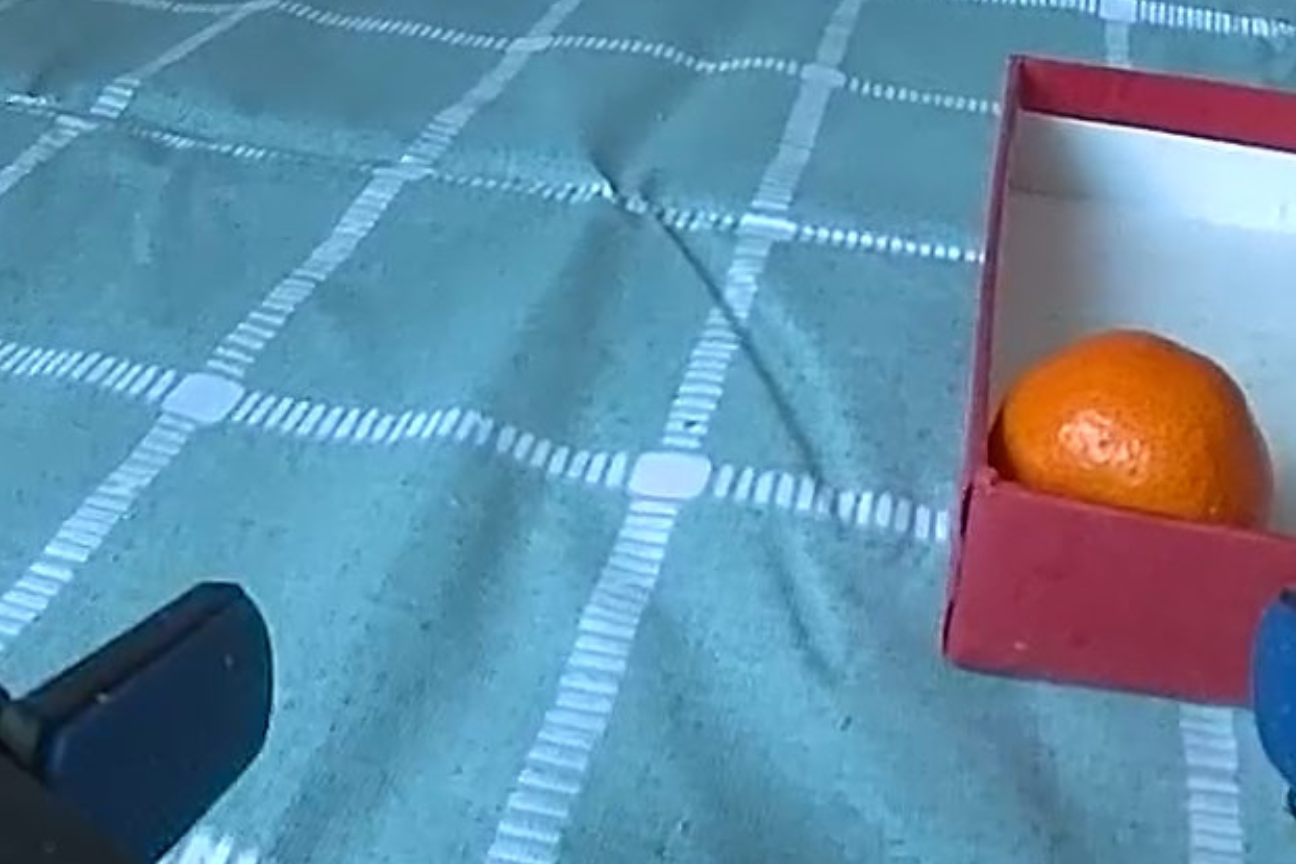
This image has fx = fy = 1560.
### From this vantage point, how far off is the orange @ (1130, 421) in m?
Around 0.213 m.

### Measure longest side of the orange @ (1130, 421). (in m)
Roughly 0.038 m.

